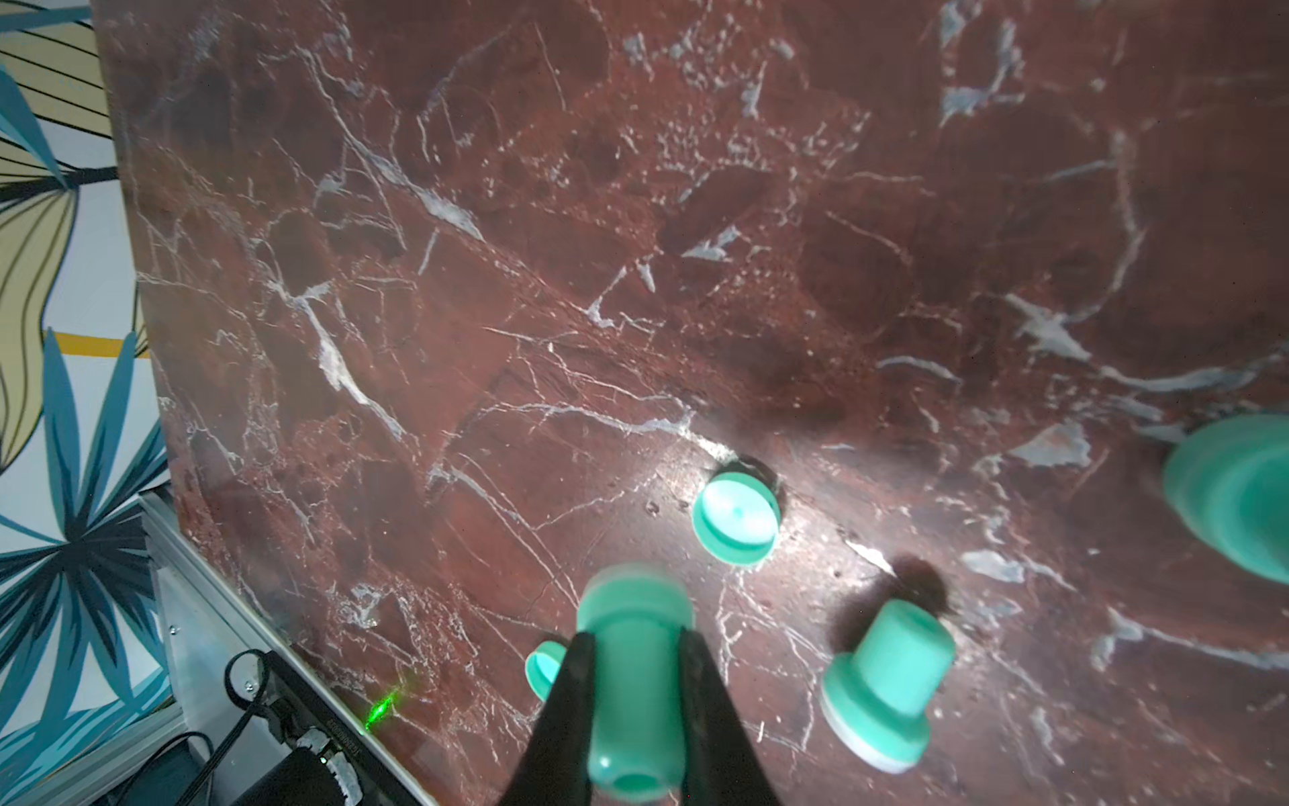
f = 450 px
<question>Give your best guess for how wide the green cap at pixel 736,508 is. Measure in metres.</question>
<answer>0.026 m</answer>
